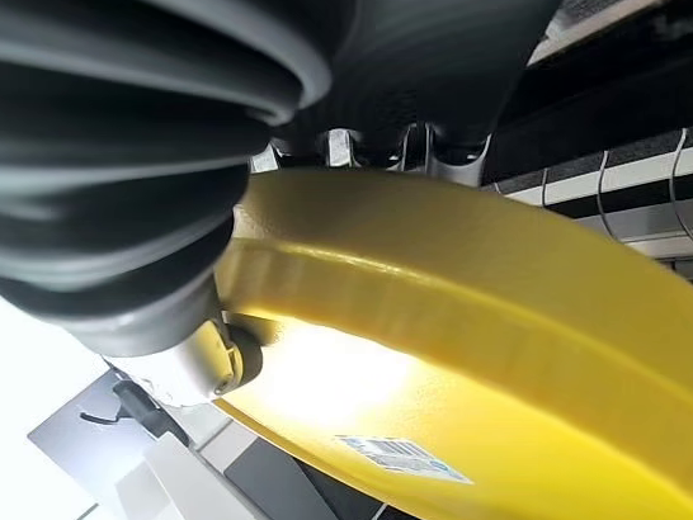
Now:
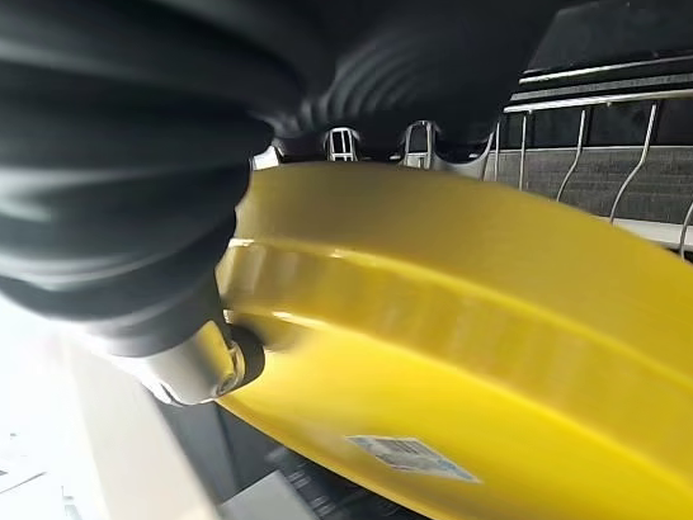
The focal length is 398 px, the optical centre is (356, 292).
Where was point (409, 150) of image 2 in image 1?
on the gripper
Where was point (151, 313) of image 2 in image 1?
on the gripper
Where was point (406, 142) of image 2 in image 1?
on the gripper
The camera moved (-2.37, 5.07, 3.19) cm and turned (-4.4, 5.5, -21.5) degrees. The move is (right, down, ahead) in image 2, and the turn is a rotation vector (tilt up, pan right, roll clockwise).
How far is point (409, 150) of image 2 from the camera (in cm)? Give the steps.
Same point in image 1: it moves with the camera, so can't triangulate
Depth by eye ≈ 11.3 cm
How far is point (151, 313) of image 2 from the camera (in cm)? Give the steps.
Same point in image 1: it moves with the camera, so can't triangulate
Depth by eye ≈ 6.8 cm
